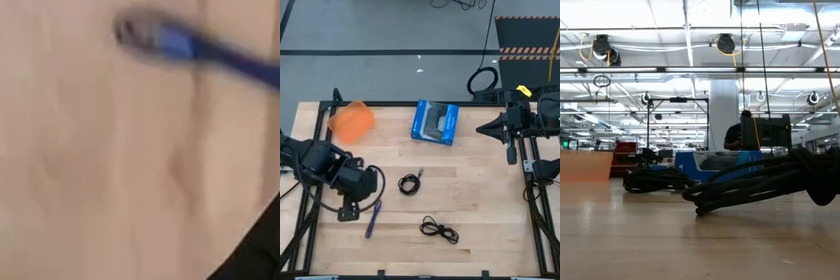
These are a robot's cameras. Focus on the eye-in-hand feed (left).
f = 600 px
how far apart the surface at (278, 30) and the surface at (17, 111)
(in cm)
16.3 cm
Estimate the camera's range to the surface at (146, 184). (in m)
0.382 m
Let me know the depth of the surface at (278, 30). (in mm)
354 mm
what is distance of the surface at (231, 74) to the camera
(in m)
0.362 m
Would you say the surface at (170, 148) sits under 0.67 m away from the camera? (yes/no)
yes
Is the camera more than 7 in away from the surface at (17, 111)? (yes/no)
yes
